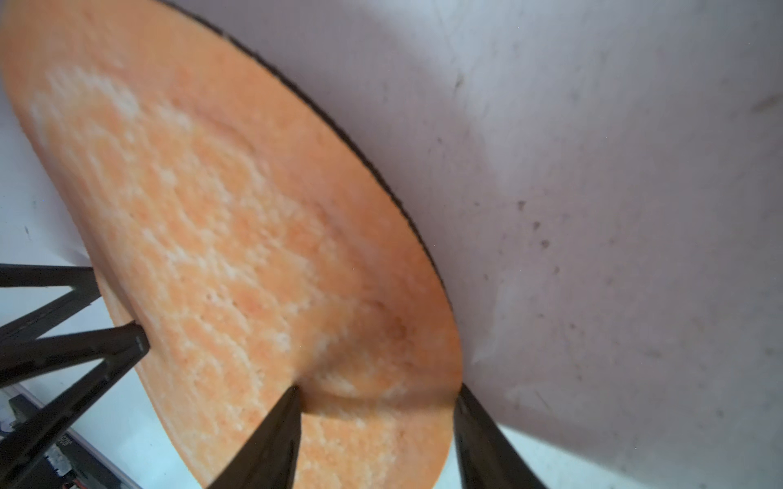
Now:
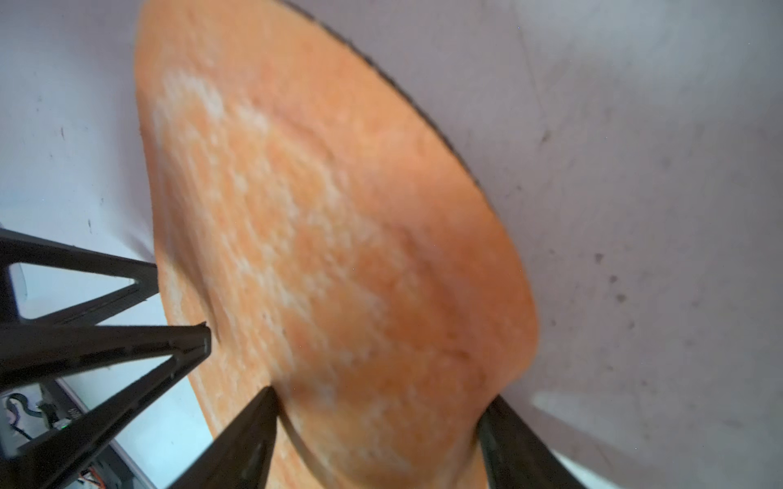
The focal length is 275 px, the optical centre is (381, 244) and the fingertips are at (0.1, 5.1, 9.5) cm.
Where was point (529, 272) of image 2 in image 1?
[458, 228]
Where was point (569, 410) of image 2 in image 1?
[508, 362]
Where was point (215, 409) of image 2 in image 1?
[165, 411]
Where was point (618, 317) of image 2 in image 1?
[543, 263]
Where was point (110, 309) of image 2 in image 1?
[51, 320]
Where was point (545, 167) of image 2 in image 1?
[461, 115]
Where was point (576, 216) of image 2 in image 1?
[496, 163]
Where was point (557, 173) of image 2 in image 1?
[474, 120]
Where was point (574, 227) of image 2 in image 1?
[495, 175]
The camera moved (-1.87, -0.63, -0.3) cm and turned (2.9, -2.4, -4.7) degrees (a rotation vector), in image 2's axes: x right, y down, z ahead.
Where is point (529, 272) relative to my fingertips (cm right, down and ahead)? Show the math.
In image 1: (458, 228)
Lens distortion: small
Without the rotation = (458, 228) rotated by (-2.9, 2.4, 4.7) degrees = (471, 249)
Disparity in x = 471 − 529 = -58 px
Pixels from centre = 471 − 381 = 90 px
Depth = (focal length × move right − pixels from centre × move ahead) / disparity = (275 × (-1.87) − 90 × (-0.3)) / (-58) = (-514.25 − (-27)) / (-58) = -487.25 / (-58) = 8.4 cm
Right of the camera = (x − centre x) × depth / focal length = (529 − 381) × 8.4 / 275 = 4.5 cm
Down from the camera = (y − centre y) × depth / focal length = (272 − 244) × 8.4 / 275 = 0.9 cm
From the fingertips = (right, down, depth) − fingertips = (4.5, 0.9, 8.4) − (0.1, 5.1, 9.5) = (4.4, -4.2, -1.1) cm
Between the fingers? no
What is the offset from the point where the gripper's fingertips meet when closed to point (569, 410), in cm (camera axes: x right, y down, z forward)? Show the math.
In image 1: (508, 362)
Lens distortion: small
Without the rotation = (508, 362) rotated by (-2.9, 2.4, 4.7) degrees = (514, 393)
Disparity in x = 514 − 569 = -55 px
Pixels from centre = 514 − 381 = 133 px
Depth = (focal length × move right − pixels from centre × move ahead) / disparity = (275 × (-1.87) − 133 × (-0.3)) / (-55) = (-514.25 − (-39.9)) / (-55) = -474.35 / (-55) = 8.6 cm
Right of the camera ≈ 5.9 cm
Down from the camera ≈ 4.9 cm
From the fingertips = (right, down, depth) − fingertips = (5.9, 4.9, 8.6) − (0.1, 5.1, 9.5) = (5.8, -0.2, -0.9) cm
Between the fingers? no
